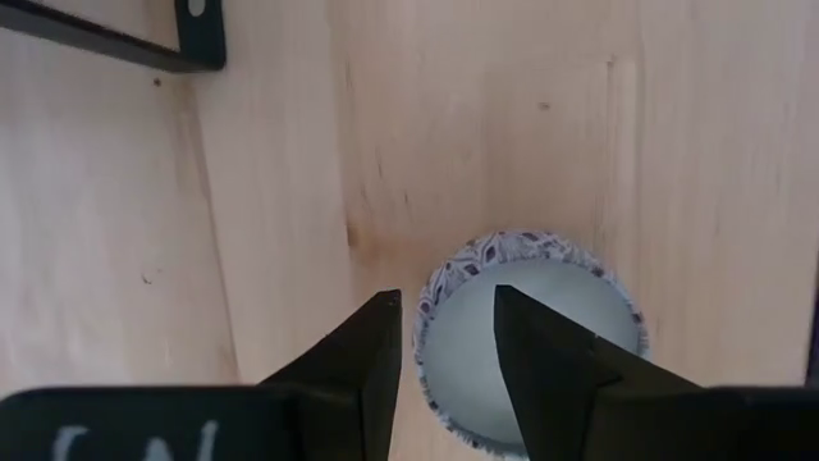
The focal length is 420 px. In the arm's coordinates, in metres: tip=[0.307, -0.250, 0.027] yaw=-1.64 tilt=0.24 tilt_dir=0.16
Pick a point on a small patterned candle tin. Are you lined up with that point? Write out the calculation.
Small patterned candle tin: at (463, 343)
Going straight down, the gripper lands at: (451, 306)
Gap right in the picture ~ 0.003 m
Gap up in the picture ~ -0.012 m
Picture right, in the arm's axes = (cos(yaw), sin(yaw)) = (cos(-1.64), sin(-1.64)) = (-0.069, -0.998)
Picture up, in the arm's axes = (-sin(yaw), cos(yaw)) = (0.998, -0.069)
Move = gap right * picture right + gap up * picture up = 0.003 * (-0.069, -0.998) + (-0.012) * (0.998, -0.069) = (-0.012, -0.002) m
Goal = tip + move = (0.307, -0.250) + (-0.012, -0.002) = (0.295, -0.252) m
Length of the move = sqrt((-0.012)**2 + (-0.002)**2) = 0.012 m
Lined up (within 0.02 m)? 0.012 < 0.02, so yes
